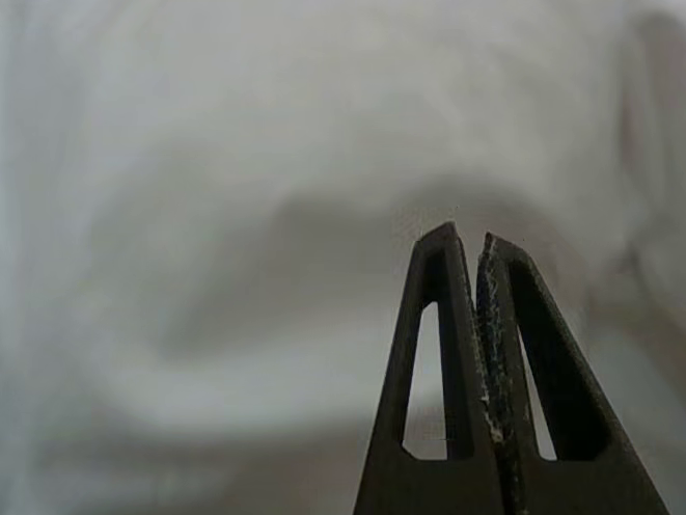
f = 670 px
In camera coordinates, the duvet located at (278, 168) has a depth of 19.6 cm.
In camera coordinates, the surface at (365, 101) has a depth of 18.8 cm.
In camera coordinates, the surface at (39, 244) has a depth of 23.3 cm.
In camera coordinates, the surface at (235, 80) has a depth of 20.0 cm.
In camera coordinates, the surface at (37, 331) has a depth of 23.3 cm.
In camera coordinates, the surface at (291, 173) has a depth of 19.5 cm.
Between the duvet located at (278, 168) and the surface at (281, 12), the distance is 4.6 cm.
